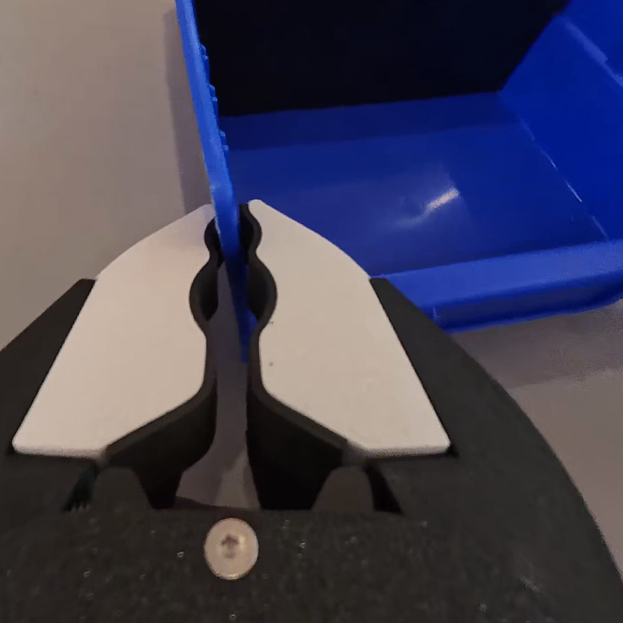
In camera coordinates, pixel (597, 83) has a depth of 225 millimeters.
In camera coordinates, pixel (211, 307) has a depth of 104 millimeters.
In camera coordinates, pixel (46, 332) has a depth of 76 millimeters.
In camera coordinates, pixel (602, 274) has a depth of 161 millimeters.
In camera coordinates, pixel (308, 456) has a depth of 73 millimeters.
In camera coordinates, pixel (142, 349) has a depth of 76 millimeters.
